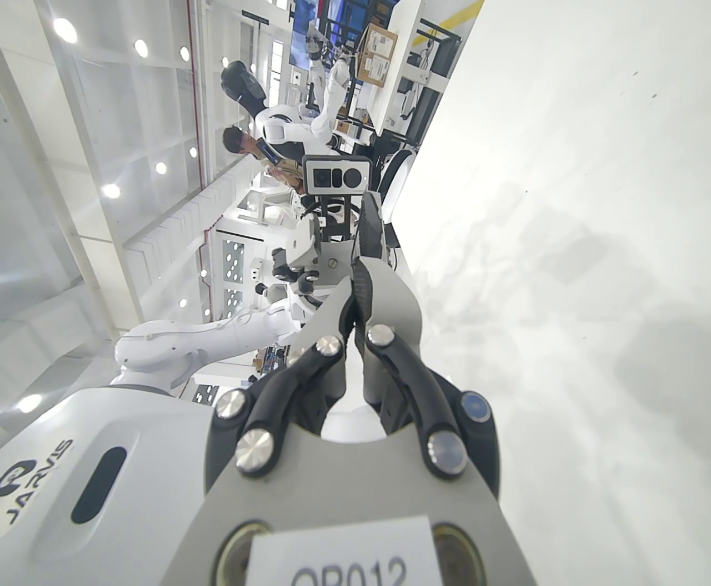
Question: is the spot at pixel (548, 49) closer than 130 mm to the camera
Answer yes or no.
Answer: No

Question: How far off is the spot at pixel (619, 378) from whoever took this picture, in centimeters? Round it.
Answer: Around 15 cm

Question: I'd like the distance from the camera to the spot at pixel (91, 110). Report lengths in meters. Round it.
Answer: Around 3.08 m

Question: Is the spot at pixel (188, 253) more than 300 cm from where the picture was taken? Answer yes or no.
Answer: Yes

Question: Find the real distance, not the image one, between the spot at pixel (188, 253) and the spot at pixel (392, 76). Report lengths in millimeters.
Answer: Around 5207 mm

